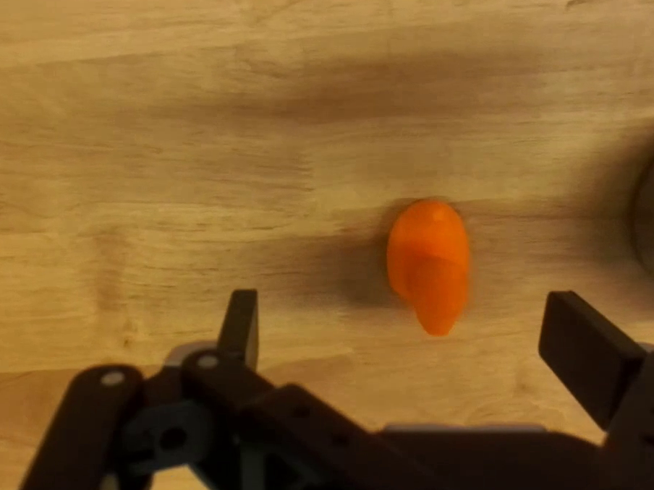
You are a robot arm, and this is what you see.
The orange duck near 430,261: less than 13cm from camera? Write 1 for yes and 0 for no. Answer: 0
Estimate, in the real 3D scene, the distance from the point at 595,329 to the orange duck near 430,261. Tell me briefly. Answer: My estimate is 9.0cm.
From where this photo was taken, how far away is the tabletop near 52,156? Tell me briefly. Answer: 24.3cm or so.
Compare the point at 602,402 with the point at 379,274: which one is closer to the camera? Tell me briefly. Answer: Closer: the point at 602,402
